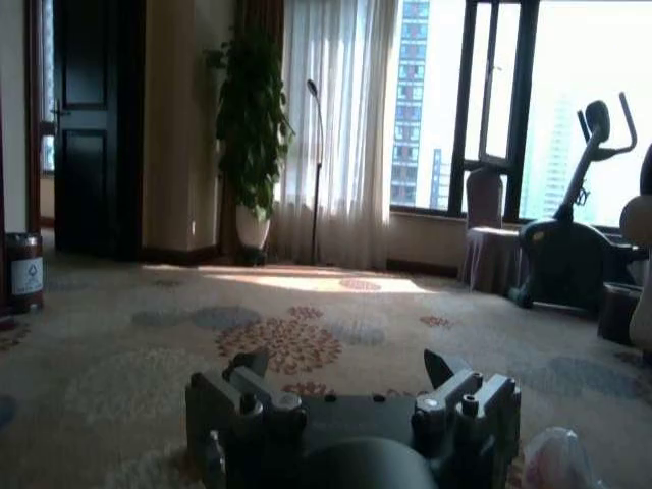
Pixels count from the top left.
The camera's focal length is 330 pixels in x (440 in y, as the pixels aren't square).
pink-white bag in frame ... True
